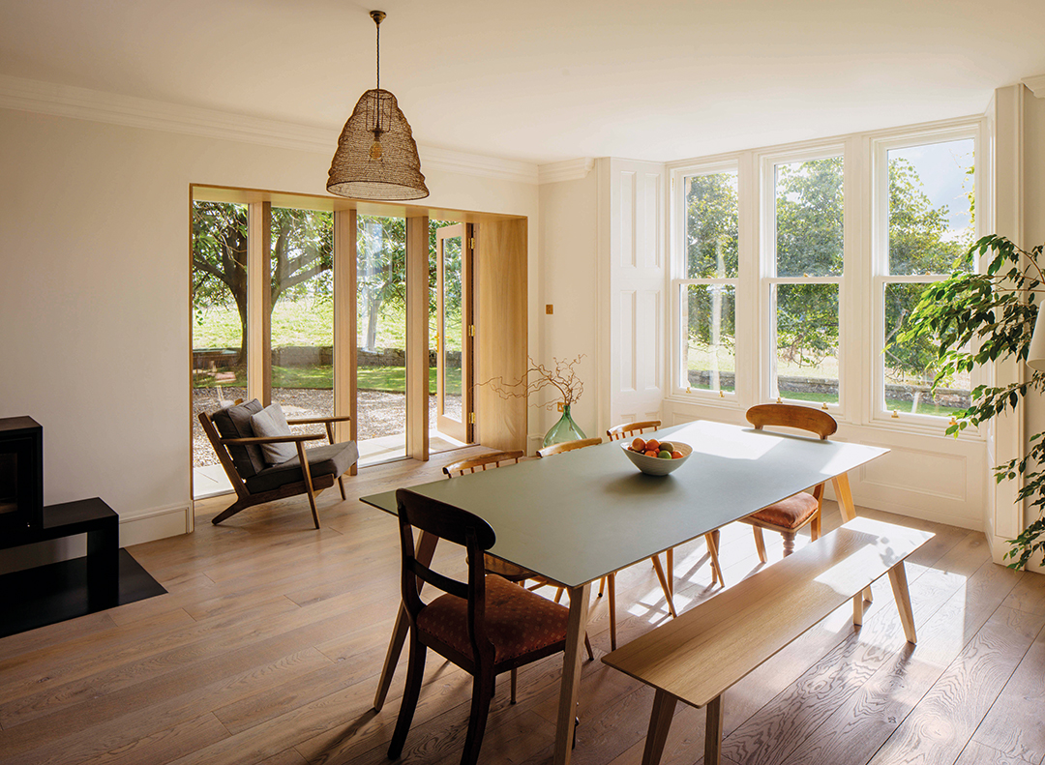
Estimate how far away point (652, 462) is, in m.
2.852
